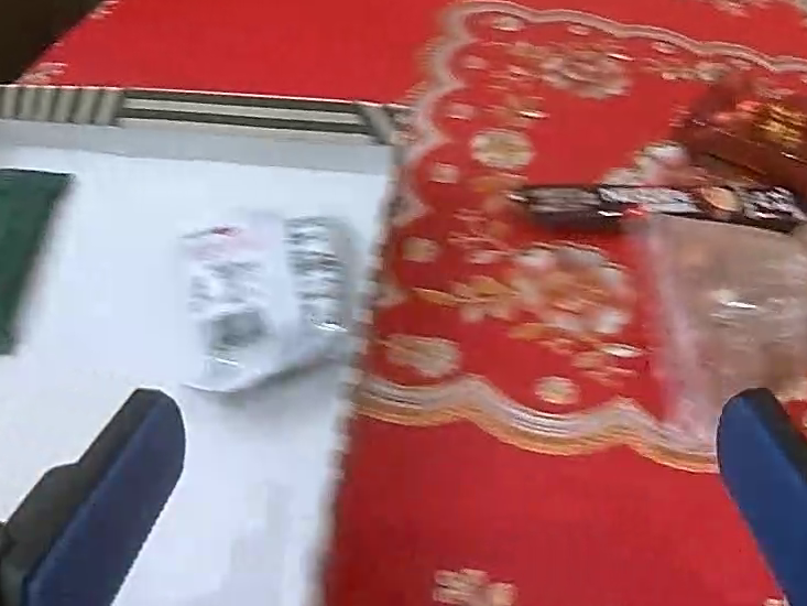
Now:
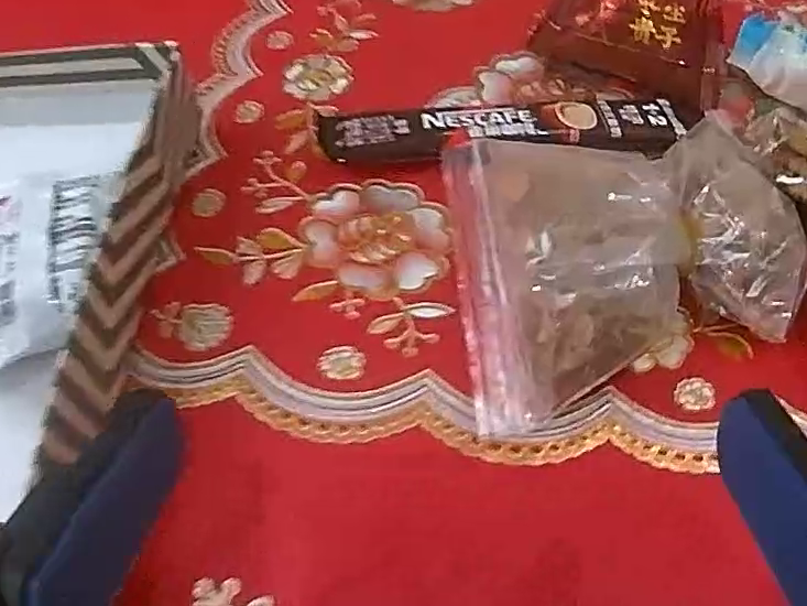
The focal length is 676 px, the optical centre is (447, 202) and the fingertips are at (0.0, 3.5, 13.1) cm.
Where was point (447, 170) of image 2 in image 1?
[627, 237]
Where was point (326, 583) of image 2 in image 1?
[553, 570]
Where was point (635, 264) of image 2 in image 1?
[789, 319]
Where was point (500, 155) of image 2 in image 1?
[677, 228]
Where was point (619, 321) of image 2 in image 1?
[776, 360]
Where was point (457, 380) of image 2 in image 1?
[650, 407]
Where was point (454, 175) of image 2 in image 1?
[634, 242]
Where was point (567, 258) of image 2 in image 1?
[737, 312]
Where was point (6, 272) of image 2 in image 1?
[249, 297]
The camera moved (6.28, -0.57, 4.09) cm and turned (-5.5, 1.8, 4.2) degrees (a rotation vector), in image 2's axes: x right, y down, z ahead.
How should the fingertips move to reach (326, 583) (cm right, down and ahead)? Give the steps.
Same point in image 1: (553, 570)
Lens distortion: too large to triangulate
Estimated depth ≈ 14.5 cm
Right of the camera ≈ -3.0 cm
Down from the camera ≈ 9.3 cm
Offset = (right, down, depth) - fingertips = (-3.0, 9.3, 14.5) - (0.0, 3.5, 13.1) = (-3.0, 5.8, 1.4) cm
If I closed now, would that point be between the fingertips? no
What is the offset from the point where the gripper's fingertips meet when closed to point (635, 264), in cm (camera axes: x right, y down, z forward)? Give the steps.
Same point in image 1: (789, 319)
Lens distortion: too large to triangulate
Estimated depth ≈ 16.8 cm
Right of the camera = (x - centre x) · depth / focal length = (635 - 447) · 16.8 / 676 = 4.7 cm
Down from the camera = (y - centre y) · depth / focal length = (264 - 202) · 16.8 / 676 = 1.5 cm
Offset = (right, down, depth) - fingertips = (4.7, 1.5, 16.8) - (0.0, 3.5, 13.1) = (4.7, -2.0, 3.7) cm
If I closed now, would that point be between the fingertips? no
